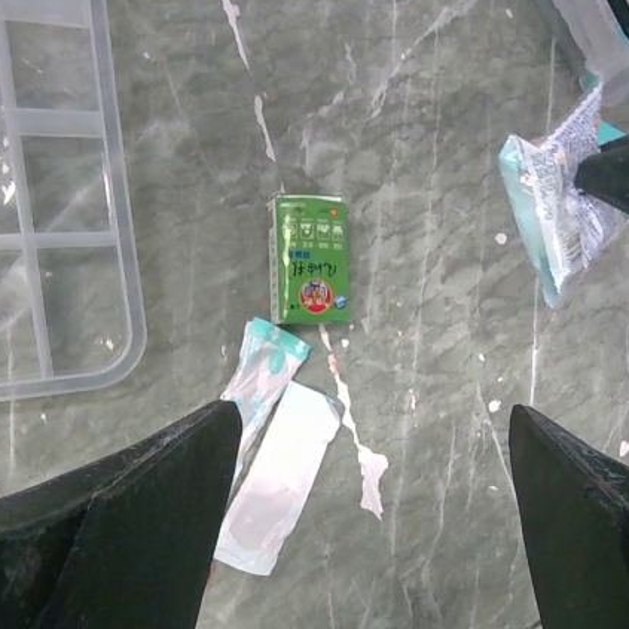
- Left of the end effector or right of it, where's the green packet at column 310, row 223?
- Left.
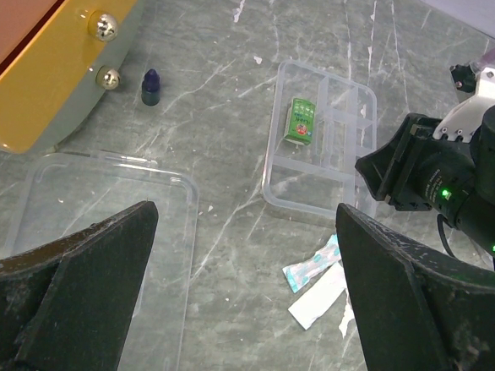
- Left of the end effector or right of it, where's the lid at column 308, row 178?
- Right.
